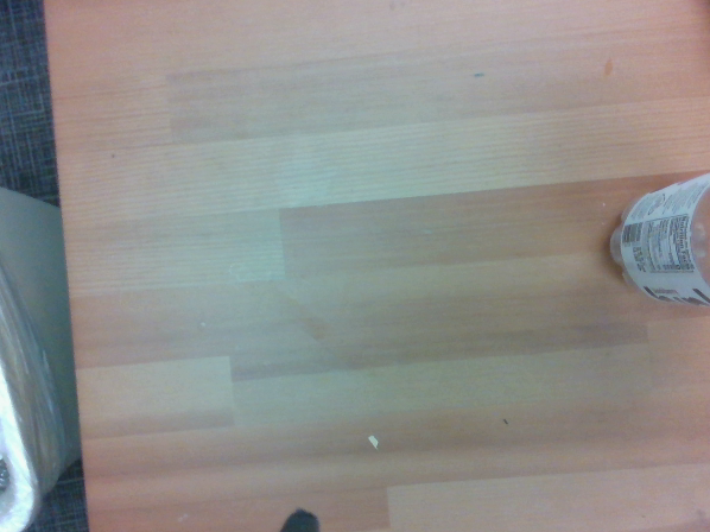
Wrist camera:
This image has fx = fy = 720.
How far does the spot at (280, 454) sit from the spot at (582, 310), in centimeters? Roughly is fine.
Just about 20 centimeters.
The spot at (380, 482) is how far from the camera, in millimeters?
Looks like 440 millimeters.
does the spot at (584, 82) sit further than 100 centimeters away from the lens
nope
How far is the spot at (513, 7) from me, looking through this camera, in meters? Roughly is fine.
It's about 0.44 meters away.
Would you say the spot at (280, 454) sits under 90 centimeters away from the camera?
yep
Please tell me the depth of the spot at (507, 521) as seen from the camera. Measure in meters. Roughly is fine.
Somewhere near 0.44 meters.
